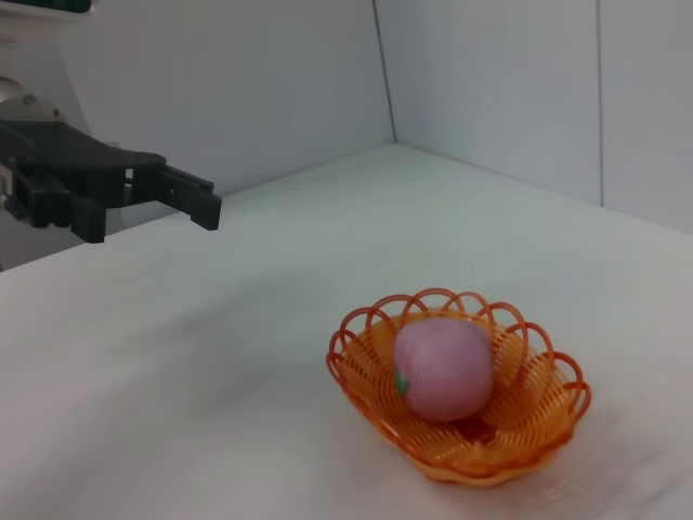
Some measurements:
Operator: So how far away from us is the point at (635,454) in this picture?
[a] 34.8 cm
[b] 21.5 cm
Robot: a
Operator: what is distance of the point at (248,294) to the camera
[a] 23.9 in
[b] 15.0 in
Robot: a
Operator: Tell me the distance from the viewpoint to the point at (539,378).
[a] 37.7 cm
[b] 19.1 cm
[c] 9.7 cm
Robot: a
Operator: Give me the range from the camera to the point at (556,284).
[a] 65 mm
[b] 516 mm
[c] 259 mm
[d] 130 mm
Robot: b
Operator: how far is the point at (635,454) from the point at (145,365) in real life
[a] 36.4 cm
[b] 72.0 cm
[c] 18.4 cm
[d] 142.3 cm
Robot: a
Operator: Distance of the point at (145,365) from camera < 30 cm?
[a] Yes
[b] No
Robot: b
